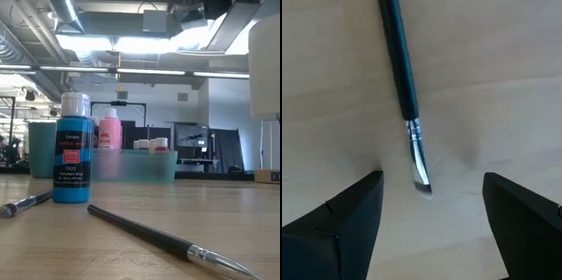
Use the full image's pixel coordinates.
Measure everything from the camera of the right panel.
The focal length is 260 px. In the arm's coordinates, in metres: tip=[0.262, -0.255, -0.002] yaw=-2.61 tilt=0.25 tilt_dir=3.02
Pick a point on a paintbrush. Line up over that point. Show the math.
Paintbrush: at (405, 79)
Going straight down, the gripper lands at: (429, 176)
Error right in the picture ≈ -0.010 m
Error up in the picture ≈ 0.044 m
Picture right, in the arm's axes = (cos(yaw), sin(yaw)) = (cos(-2.61), sin(-2.61)) = (-0.862, -0.507)
Picture up, in the arm's axes = (-sin(yaw), cos(yaw)) = (0.507, -0.862)
Move = error right × picture right + error up × picture up = -0.010 × (-0.862, -0.507) + 0.044 × (0.507, -0.862) = (0.031, -0.033) m
Target = tip + move = (0.262, -0.255) + (0.031, -0.033) = (0.293, -0.288) m
Distance to move = √(0.031² + (-0.033)²) = 0.045 m
Lined up to begin with (within 0.02 m)? 0.045 ≥ 0.02, so no
